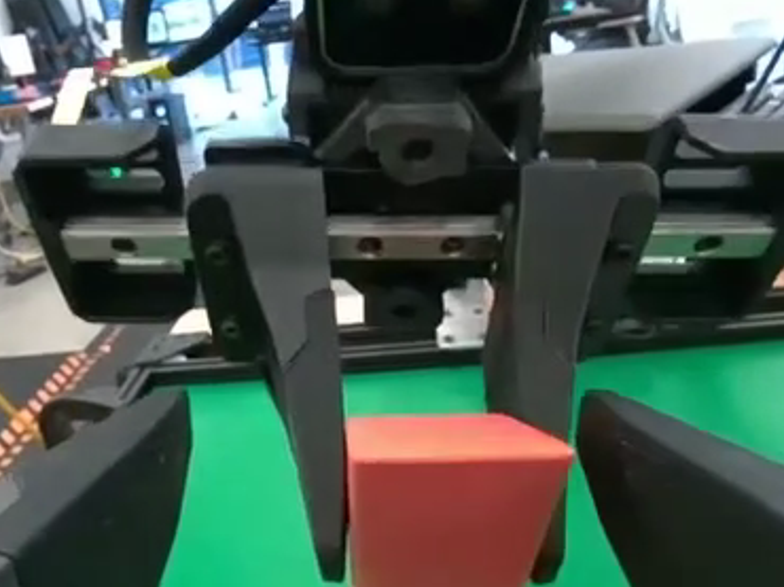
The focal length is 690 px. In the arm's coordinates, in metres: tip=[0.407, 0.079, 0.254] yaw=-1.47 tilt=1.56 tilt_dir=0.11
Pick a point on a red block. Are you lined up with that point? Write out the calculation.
Red block: at (458, 520)
Going straight down, the gripper lands at: (383, 433)
Offset right in the picture ~ 0.009 m
Offset up in the picture ~ -0.010 m
Picture right, in the arm's axes = (cos(yaw), sin(yaw)) = (cos(-1.47), sin(-1.47)) = (0.101, -0.995)
Picture up, in the arm's axes = (-sin(yaw), cos(yaw)) = (0.995, 0.101)
Move = offset right * picture right + offset up * picture up = 0.009 * (0.101, -0.995) + (-0.010) * (0.995, 0.101) = (-0.009, -0.010) m
New position = tip + move = (0.407, 0.079) + (-0.009, -0.010) = (0.398, 0.069) m
Distance to move = sqrt((-0.009)**2 + (-0.010)**2) = 0.013 m
Lined up (within 0.02 m)? 0.013 < 0.02, so yes
